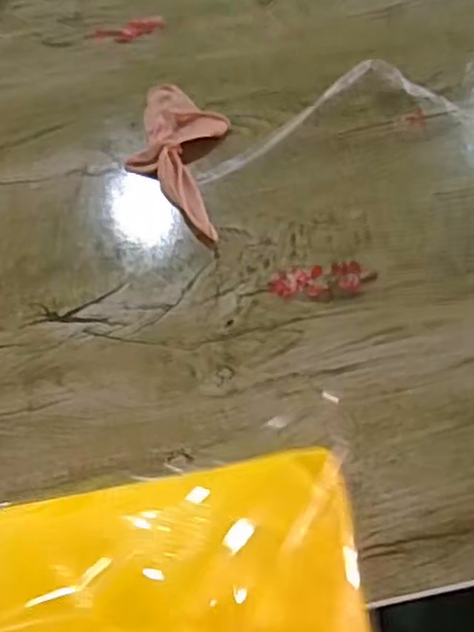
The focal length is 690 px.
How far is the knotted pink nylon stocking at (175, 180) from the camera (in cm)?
53.1
